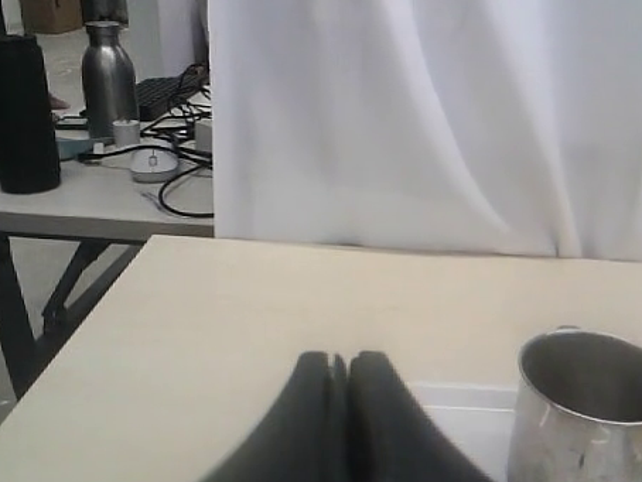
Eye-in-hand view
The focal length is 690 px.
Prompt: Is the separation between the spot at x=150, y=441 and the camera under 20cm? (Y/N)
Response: N

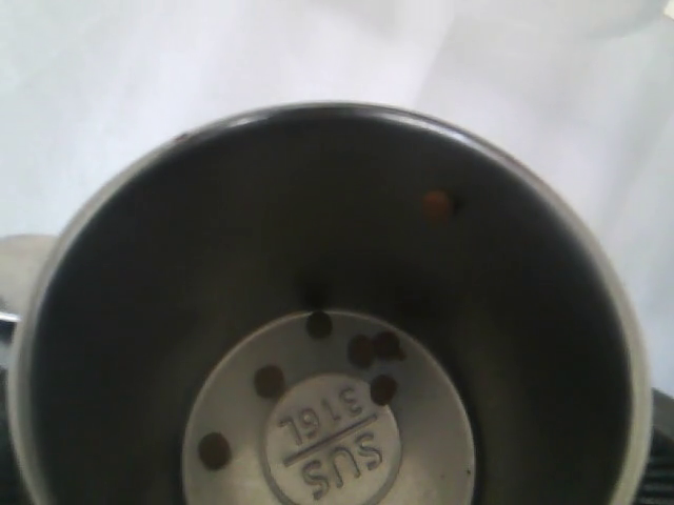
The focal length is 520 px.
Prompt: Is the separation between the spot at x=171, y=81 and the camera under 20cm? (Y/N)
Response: N

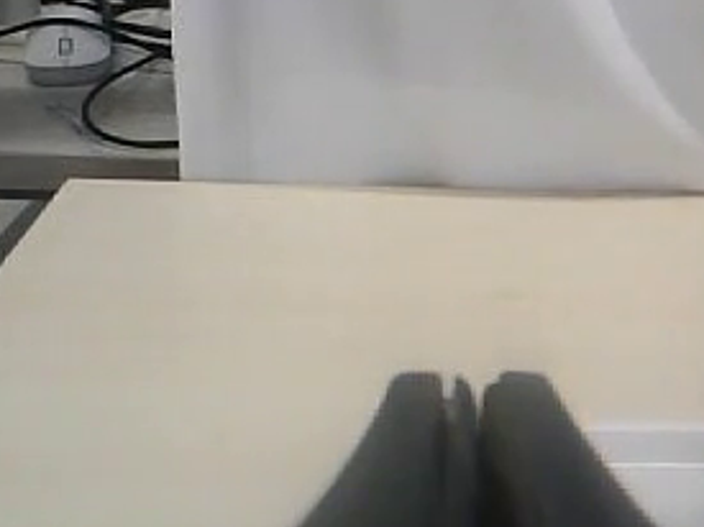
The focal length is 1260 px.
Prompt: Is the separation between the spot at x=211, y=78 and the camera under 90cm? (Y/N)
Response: Y

